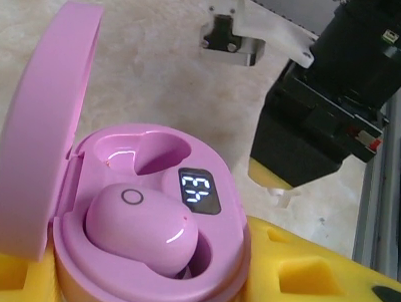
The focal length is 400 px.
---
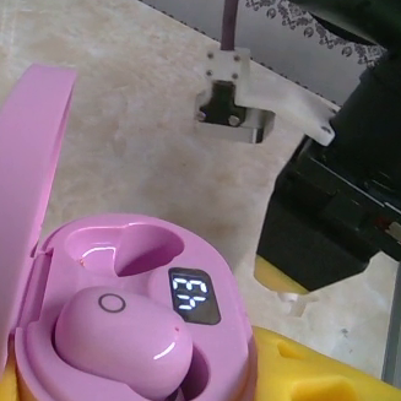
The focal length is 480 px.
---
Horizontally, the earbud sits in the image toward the left.
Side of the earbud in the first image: left.
